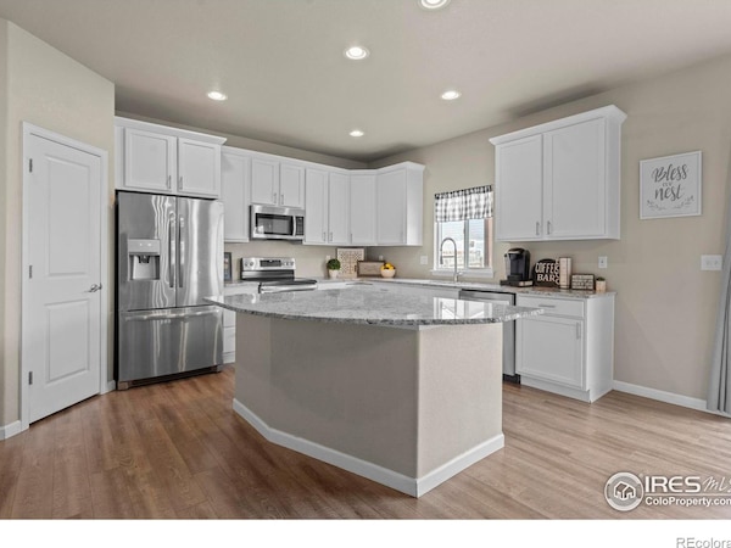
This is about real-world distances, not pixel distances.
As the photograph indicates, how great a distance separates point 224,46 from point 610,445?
12.1ft

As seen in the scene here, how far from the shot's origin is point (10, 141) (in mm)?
2637

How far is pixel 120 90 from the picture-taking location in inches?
143

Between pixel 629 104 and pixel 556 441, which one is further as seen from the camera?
pixel 629 104

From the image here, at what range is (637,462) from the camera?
228 cm

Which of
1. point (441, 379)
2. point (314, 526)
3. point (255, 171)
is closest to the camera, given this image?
point (314, 526)

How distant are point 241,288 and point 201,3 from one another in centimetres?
271

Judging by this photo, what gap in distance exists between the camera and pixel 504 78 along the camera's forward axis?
3.38 metres

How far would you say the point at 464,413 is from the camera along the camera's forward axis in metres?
2.21

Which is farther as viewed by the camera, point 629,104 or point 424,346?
point 629,104

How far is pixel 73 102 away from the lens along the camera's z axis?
3131 mm

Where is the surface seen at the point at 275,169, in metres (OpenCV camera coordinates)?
(-1.09, -1.27, 4.95)

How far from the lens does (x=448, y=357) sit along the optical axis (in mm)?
2110

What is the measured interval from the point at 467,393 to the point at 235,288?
296 cm

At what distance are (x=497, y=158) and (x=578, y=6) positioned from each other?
1806mm

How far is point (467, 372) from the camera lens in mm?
2222

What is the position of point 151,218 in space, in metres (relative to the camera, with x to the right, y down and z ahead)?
(-1.91, -0.49, 3.63)

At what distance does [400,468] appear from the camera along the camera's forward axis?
1.99 meters

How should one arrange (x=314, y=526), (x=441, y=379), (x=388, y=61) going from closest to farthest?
(x=314, y=526), (x=441, y=379), (x=388, y=61)

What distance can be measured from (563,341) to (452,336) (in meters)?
1.75

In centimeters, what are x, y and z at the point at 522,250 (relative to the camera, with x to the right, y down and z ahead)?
(157, -24, 409)

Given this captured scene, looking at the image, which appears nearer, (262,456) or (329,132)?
(262,456)

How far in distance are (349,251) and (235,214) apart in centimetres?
189
